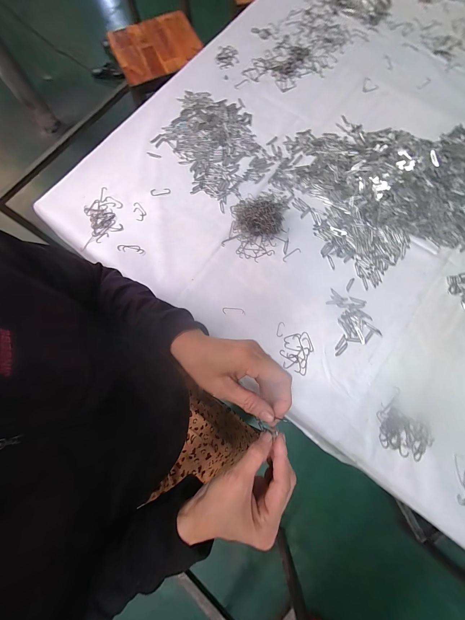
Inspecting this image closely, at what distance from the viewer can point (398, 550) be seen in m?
1.016

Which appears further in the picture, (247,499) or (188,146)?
(188,146)

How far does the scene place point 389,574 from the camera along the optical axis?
0.969m

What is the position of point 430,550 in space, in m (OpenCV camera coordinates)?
(0.714, 0.869, 0.878)

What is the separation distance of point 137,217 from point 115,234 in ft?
0.194

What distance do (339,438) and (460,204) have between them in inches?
21.63

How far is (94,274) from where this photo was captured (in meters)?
0.333

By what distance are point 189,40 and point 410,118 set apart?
2.711 feet

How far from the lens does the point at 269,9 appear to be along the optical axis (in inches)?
25.94

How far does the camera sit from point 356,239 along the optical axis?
0.506 m

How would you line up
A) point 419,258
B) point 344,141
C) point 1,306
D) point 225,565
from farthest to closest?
point 225,565, point 344,141, point 419,258, point 1,306

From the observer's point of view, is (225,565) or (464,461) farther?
(225,565)

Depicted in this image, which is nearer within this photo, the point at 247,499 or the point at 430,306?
the point at 247,499

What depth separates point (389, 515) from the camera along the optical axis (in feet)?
3.551

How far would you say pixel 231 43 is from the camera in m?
0.646

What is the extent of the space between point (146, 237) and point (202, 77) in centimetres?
46.6

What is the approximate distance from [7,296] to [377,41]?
102.2 centimetres

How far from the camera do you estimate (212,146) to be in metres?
0.571

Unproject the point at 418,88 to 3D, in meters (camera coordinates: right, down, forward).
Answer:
(0.462, -0.551, 0.605)

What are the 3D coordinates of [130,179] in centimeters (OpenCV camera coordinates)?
(-23.0, -29.4, 54.8)

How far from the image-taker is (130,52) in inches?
34.18

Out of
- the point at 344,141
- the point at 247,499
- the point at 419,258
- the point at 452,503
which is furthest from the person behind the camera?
the point at 344,141

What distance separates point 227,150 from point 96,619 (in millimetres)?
771
